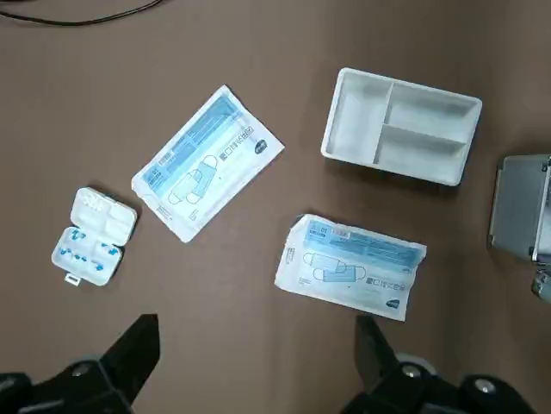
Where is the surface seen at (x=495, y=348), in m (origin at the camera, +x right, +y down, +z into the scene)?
(0.406, 0.254, 0.614)

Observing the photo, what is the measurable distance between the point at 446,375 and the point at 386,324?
0.15m

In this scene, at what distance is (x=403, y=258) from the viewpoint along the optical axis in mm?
588

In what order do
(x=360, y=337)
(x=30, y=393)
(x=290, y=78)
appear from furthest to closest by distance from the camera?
(x=290, y=78)
(x=360, y=337)
(x=30, y=393)

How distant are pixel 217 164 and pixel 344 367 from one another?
0.44 metres

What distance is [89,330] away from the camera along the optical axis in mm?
631

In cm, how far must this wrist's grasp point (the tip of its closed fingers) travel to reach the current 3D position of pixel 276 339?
50.3

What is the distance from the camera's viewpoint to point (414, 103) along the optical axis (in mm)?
565

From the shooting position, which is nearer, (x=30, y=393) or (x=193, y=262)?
(x=30, y=393)

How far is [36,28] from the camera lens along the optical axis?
565 millimetres

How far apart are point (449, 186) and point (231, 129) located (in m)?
0.39

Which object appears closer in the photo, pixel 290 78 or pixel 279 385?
pixel 290 78

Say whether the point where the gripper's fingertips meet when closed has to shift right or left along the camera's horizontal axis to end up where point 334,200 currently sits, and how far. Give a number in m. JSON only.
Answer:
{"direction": "right", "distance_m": 0.109}

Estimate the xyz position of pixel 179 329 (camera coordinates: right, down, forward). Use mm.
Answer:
(-183, 222, 626)

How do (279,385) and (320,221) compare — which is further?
(279,385)

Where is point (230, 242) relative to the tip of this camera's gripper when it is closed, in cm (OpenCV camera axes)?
(-7.6, 0.5, 44.6)

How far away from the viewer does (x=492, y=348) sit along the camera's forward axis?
0.61 metres

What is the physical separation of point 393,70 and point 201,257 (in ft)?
1.52

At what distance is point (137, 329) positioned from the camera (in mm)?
123

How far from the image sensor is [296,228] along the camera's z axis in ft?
1.92

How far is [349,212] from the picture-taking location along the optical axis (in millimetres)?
590

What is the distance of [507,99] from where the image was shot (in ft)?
1.83

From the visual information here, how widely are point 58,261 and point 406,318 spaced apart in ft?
2.12

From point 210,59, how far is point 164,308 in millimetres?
453

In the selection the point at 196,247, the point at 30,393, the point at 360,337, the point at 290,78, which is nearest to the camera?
the point at 30,393

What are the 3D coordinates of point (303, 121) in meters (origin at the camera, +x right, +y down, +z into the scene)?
(0.045, -0.155, 0.572)

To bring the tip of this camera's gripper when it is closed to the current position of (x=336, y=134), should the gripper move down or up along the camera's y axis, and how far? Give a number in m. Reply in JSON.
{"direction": "up", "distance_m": 0.182}
